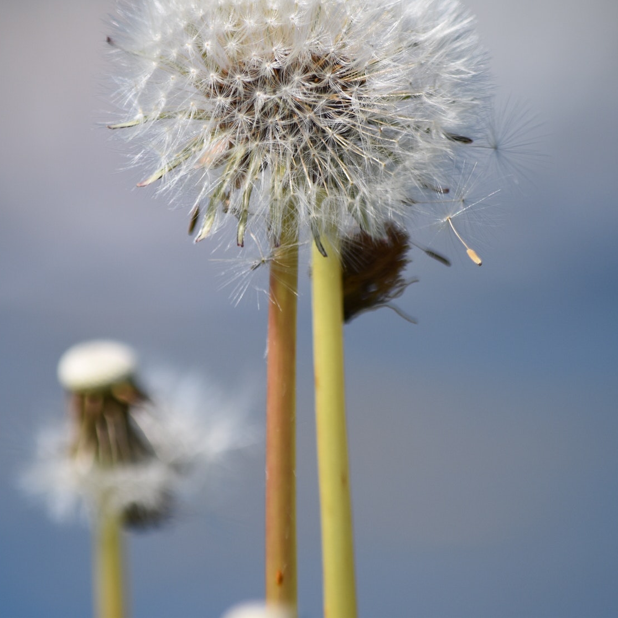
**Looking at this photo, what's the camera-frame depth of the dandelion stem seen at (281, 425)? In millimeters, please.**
187 millimeters

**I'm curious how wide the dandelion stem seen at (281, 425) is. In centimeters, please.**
0.3 centimeters

